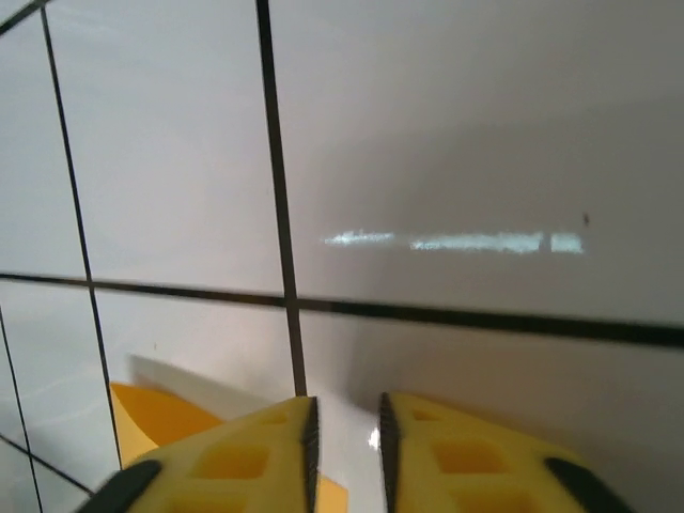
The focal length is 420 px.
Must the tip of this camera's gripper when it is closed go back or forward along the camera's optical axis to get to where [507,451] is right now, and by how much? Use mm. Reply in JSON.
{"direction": "back", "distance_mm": 28}

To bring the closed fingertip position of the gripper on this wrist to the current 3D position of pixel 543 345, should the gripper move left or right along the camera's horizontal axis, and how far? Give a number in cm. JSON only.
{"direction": "right", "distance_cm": 3.4}

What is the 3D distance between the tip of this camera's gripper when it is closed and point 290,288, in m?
0.033

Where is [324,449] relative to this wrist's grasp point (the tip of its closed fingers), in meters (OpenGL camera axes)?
(-0.007, -0.014, -0.015)

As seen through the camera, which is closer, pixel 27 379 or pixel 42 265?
pixel 42 265

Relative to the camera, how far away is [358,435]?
10.1cm

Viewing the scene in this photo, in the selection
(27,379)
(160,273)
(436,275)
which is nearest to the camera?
(436,275)

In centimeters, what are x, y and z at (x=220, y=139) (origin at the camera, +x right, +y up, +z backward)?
(-3.1, 3.1, -10.9)

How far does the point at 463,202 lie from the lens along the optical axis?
0.255 ft

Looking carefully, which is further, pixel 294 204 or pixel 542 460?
pixel 294 204

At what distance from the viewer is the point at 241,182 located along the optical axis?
10.7 centimetres

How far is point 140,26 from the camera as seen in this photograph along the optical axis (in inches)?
4.65

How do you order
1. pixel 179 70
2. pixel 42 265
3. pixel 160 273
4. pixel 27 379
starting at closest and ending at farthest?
pixel 179 70, pixel 160 273, pixel 42 265, pixel 27 379

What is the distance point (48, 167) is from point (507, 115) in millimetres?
168

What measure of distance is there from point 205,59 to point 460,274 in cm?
8.3

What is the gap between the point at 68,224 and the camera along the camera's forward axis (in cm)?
16.1

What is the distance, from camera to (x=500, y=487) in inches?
2.20

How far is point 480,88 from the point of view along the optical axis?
0.238 feet

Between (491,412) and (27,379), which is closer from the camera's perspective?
(491,412)

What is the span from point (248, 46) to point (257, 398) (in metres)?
0.091

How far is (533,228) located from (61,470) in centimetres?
24.6

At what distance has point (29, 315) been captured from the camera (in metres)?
0.197

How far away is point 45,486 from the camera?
225 mm

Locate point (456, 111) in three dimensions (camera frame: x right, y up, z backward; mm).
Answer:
(21, 27, -76)

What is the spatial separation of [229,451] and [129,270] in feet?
0.312

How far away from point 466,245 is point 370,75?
38 millimetres

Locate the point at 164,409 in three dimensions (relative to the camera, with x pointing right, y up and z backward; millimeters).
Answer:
(-58, -49, -137)
